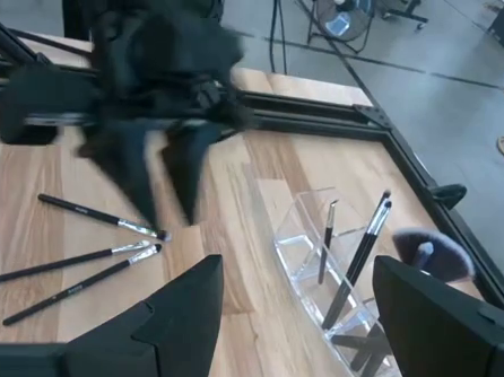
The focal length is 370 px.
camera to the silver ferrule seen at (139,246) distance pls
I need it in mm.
363 mm
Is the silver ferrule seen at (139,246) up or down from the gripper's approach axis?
down
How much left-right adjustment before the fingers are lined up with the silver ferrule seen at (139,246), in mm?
left: 135 mm
